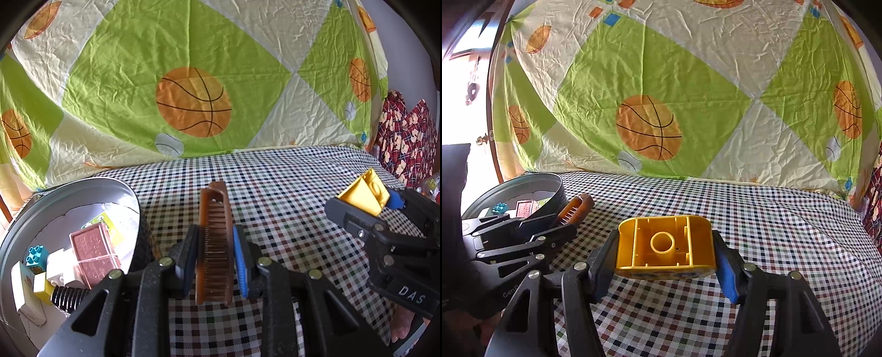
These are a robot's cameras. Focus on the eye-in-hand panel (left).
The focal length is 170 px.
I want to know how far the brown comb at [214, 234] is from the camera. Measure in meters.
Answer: 0.118 meters
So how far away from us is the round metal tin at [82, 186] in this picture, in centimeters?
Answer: 20.8 centimeters
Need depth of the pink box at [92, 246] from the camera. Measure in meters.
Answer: 0.120 meters
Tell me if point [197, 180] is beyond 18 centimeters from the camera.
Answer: Yep
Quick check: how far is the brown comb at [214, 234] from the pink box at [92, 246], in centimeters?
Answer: 11.7 centimeters
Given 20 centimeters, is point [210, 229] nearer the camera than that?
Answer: Yep
